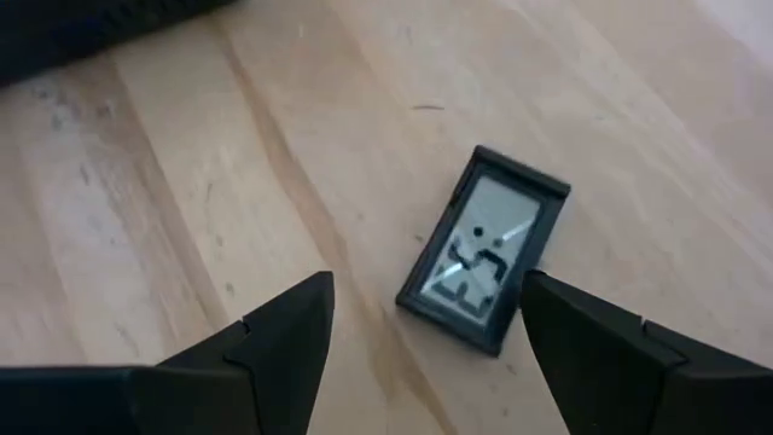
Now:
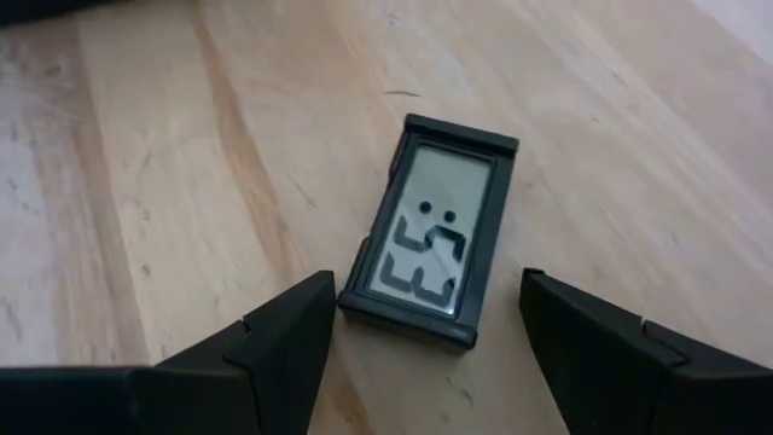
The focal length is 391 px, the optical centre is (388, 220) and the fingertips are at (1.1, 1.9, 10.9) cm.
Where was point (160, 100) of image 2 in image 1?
[207, 131]
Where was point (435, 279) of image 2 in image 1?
[476, 294]
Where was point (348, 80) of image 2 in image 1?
[375, 98]
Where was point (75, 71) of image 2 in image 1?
[125, 110]
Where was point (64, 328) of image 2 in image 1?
[172, 347]
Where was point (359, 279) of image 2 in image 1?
[414, 284]
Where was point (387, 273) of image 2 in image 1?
[438, 282]
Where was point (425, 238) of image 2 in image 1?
[474, 258]
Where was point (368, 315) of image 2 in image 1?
[420, 315]
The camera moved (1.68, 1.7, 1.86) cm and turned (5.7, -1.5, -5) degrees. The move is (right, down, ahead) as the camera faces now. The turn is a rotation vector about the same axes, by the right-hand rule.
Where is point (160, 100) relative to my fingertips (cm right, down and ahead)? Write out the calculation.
In image 1: (207, 131)
Lens distortion: small
With the camera's turn undone = (207, 131) rotated by (-5.7, 1.5, 5) degrees = (229, 157)
Disparity in x = 229 - 160 = 69 px
Pixels from centre = 229 - 388 = -159 px
Depth = (focal length * move right - pixels from centre * move ahead) / disparity = (391 * 1.68 - (-159) * 1.86) / 69 = (656.88 - (-295.74)) / 69 = 952.62 / 69 = 13.8 cm
Right of the camera ~ -8.2 cm
Down from the camera ~ -4.3 cm
Offset = (right, down, depth) - fingertips = (-8.2, -4.3, 13.8) - (1.1, 1.9, 10.9) = (-9.3, -6.2, 2.9) cm
Between the fingers? no
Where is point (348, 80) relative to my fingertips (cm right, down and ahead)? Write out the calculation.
In image 1: (375, 98)
Lens distortion: small
With the camera's turn undone = (375, 98) rotated by (-5.7, 1.5, 5) degrees = (394, 139)
Disparity in y = 139 - 80 = 59 px
Pixels from centre = 139 - 220 = -81 px
Depth = (focal length * move down - pixels from centre * move ahead) / disparity = (391 * 1.7 - (-81) * 1.86) / 59 = (664.7 - (-150.66)) / 59 = 815.36 / 59 = 13.8 cm
Right of the camera = (x - centre x) * depth / focal length = (348 - 388) * 13.8 / 391 = -1.4 cm
Down from the camera = (y - centre y) * depth / focal length = (80 - 220) * 13.8 / 391 = -4.9 cm
Offset = (right, down, depth) - fingertips = (-1.4, -4.9, 13.8) - (1.1, 1.9, 10.9) = (-2.5, -6.8, 2.9) cm
Between the fingers? no
